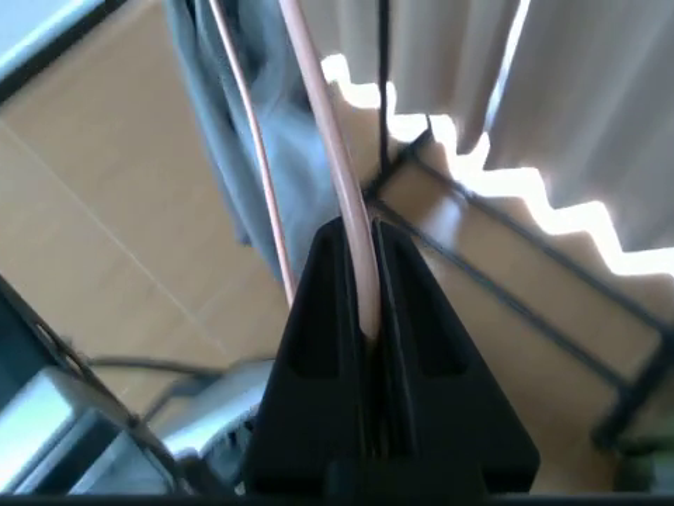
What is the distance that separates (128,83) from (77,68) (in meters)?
0.23

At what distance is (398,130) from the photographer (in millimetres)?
1260

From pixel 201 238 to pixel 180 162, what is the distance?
0.878 feet

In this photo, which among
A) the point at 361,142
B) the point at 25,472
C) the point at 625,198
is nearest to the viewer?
the point at 25,472

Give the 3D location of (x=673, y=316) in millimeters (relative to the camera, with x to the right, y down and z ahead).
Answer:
(736, 140, 1000)

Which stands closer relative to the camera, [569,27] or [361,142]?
[569,27]

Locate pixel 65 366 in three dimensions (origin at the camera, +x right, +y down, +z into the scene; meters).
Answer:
(-0.243, 0.101, 0.402)

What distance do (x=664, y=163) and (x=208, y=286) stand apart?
1.02 metres

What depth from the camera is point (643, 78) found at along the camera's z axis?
715 millimetres

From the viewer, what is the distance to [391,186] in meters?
1.22

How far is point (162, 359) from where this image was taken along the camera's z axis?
113.8cm

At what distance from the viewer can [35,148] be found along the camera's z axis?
1.46m

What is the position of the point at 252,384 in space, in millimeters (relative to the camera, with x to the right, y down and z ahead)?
(-151, 236, 819)

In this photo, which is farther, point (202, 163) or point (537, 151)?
point (202, 163)

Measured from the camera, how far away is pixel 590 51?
73.5 centimetres

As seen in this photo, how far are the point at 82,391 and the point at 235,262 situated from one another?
2.685 feet

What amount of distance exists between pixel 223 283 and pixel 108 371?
36.4 centimetres

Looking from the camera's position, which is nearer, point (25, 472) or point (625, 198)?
point (25, 472)

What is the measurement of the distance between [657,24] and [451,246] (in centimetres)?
60.8

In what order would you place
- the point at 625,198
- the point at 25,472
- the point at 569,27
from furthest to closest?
the point at 625,198 > the point at 569,27 > the point at 25,472

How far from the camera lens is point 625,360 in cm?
98.6

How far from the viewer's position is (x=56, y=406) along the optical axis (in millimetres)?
369

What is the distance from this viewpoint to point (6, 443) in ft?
1.17
